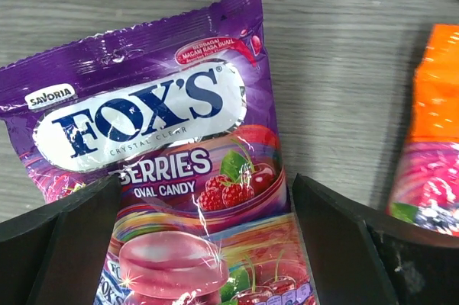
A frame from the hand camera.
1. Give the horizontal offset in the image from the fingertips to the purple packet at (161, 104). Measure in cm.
left: 1.8 centimeters
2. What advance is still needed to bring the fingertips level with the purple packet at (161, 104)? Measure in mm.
11 millimeters
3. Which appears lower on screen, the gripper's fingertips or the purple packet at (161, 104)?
the gripper's fingertips
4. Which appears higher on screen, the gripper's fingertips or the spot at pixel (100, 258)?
the gripper's fingertips
